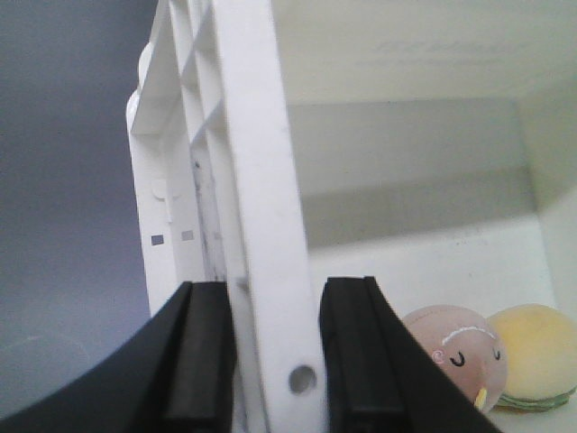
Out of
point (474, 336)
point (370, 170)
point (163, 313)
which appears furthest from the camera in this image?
point (370, 170)

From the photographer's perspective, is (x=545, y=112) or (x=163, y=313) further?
(x=545, y=112)

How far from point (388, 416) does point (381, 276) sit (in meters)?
0.317

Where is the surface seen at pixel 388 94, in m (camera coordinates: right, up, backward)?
(0.096, 0.089, -0.388)

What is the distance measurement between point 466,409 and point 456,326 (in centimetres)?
24.9

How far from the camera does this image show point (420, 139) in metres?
0.416

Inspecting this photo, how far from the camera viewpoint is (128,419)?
6.1 centimetres

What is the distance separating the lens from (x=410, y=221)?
39.8 cm

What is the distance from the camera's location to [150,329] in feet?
0.292

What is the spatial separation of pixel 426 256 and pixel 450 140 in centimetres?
11.8

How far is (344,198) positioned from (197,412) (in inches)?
12.40

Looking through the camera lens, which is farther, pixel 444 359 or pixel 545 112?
pixel 545 112

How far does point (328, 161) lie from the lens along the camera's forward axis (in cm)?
37.9

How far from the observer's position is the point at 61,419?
0.061m

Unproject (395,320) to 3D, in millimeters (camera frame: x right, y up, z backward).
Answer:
(24, -25, -90)

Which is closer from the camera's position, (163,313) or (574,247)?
(163,313)

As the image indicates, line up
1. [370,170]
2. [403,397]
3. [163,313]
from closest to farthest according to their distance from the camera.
[403,397] < [163,313] < [370,170]

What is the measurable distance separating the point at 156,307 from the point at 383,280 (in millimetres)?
261

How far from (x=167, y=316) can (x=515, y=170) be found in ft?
1.487

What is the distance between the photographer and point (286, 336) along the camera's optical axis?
0.087m

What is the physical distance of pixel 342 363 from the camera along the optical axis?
0.078 meters

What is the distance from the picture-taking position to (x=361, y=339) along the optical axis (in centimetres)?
8.3

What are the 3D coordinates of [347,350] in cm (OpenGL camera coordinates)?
(1.2, -2.8, -8.0)
